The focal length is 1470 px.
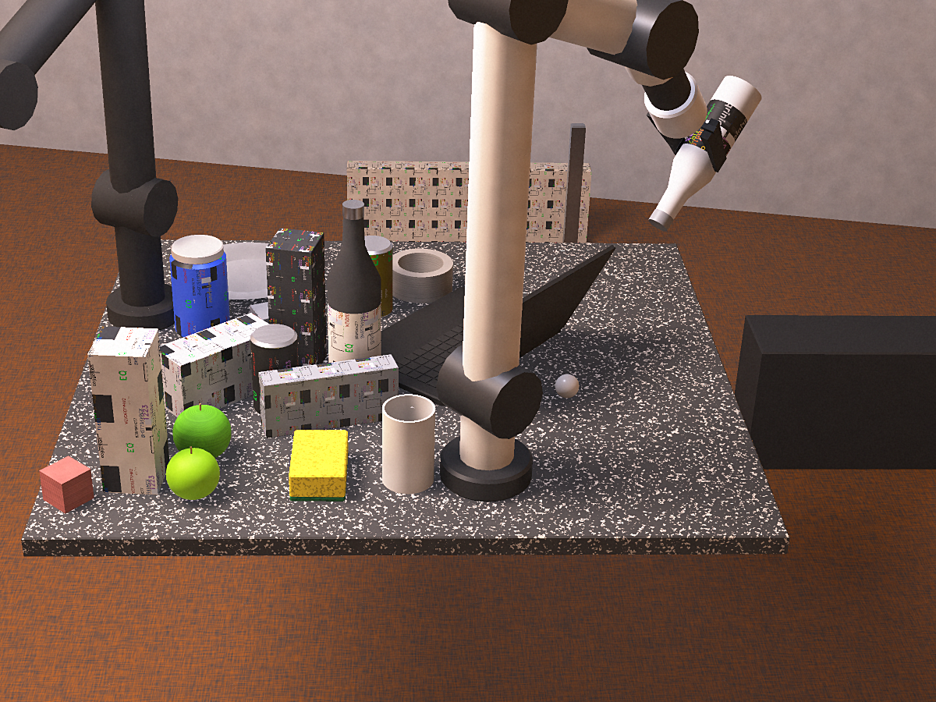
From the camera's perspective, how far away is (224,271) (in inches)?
88.45

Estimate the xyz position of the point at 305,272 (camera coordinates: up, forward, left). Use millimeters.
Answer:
(113, 2105, 234)

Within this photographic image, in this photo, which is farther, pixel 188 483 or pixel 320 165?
pixel 320 165

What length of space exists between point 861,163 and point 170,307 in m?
2.903

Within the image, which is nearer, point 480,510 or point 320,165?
point 480,510

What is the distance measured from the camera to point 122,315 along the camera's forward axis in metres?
2.283

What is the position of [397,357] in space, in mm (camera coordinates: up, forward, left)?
(-10, 2230, 107)

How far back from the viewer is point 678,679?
2808mm

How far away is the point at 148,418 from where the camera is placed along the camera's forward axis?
6.112 ft

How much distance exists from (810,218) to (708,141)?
9.490 ft

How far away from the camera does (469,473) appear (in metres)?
1.926

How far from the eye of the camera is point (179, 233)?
446.5 cm

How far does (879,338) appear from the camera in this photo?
3355 mm

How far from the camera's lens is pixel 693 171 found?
2.006m

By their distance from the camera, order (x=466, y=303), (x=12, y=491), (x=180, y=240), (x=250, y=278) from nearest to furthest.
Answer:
(x=466, y=303) < (x=180, y=240) < (x=250, y=278) < (x=12, y=491)

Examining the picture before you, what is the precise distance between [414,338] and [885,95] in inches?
106.11

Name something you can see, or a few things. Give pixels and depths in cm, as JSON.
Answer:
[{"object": "bottle", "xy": [353, 293], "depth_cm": 204.1}]

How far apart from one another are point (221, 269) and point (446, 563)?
1087 millimetres
